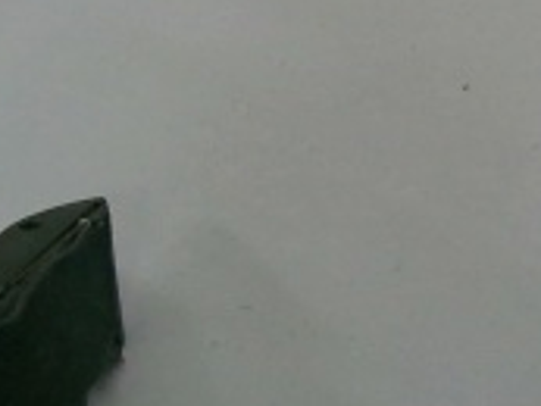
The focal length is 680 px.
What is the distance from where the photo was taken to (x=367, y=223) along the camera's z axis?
0.352 ft

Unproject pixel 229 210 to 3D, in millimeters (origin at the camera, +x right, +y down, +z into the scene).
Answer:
(-6, 1, 111)

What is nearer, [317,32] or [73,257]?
[73,257]

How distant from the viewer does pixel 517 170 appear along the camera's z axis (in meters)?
0.109

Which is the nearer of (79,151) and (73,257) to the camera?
(73,257)

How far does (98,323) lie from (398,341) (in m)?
0.042

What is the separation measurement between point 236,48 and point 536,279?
67 millimetres

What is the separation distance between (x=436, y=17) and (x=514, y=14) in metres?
0.015

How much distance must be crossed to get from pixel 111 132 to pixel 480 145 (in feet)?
0.206

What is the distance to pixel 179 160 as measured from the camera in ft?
0.383

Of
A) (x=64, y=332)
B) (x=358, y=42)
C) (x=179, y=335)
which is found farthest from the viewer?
(x=358, y=42)

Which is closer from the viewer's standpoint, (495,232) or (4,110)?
(495,232)

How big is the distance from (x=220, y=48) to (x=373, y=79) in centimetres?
2.9

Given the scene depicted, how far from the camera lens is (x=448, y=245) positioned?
0.342 ft

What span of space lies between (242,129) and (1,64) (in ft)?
0.155

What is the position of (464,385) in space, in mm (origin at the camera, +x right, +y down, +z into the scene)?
(28, 26, 95)

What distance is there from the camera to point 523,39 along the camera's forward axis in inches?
4.73

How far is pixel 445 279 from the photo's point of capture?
0.334 ft

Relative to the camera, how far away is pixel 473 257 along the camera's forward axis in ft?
0.338

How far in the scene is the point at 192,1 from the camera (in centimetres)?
13.2

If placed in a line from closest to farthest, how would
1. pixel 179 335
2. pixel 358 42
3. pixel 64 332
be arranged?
pixel 64 332 → pixel 179 335 → pixel 358 42

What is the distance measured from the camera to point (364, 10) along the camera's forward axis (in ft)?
0.417

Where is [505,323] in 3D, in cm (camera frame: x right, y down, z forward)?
(3.5, 1.8, 9.8)
